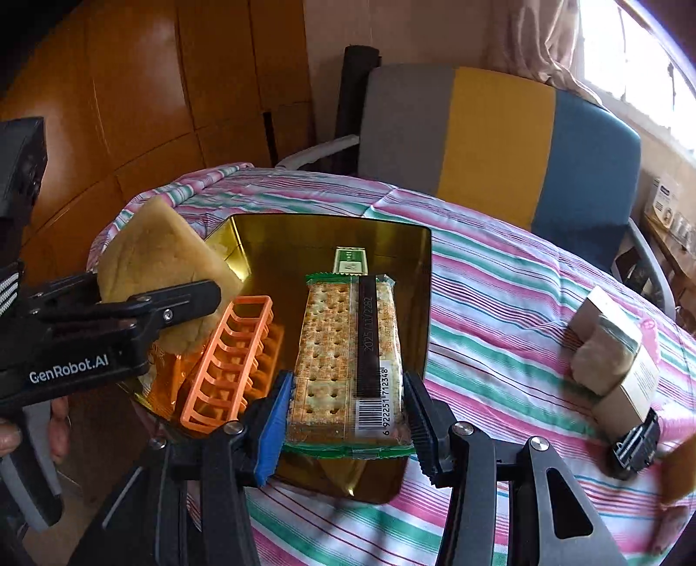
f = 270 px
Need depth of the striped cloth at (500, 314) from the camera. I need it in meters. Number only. 0.261
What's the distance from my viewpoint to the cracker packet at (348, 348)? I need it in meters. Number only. 0.130
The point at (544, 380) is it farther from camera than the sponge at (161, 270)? yep
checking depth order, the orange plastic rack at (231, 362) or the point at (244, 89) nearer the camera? orange plastic rack at (231, 362)
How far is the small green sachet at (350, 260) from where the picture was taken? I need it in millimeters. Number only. 263
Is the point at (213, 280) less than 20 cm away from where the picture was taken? yep
